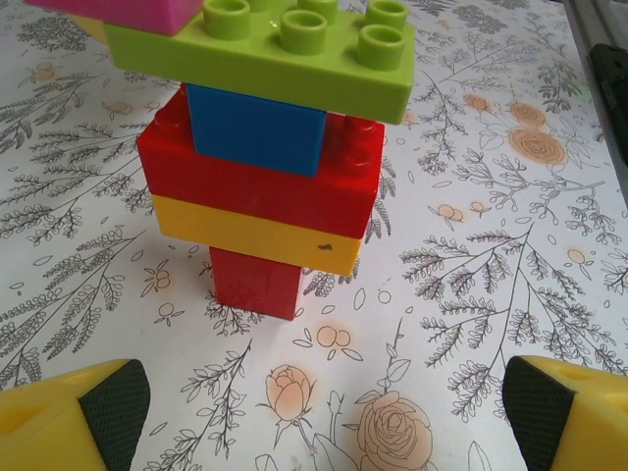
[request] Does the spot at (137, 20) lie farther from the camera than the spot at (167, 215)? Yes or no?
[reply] no
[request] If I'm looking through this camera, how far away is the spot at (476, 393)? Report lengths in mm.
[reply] 144mm
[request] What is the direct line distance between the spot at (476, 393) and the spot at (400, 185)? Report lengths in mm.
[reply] 114mm
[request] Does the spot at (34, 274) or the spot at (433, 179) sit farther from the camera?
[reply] the spot at (433, 179)
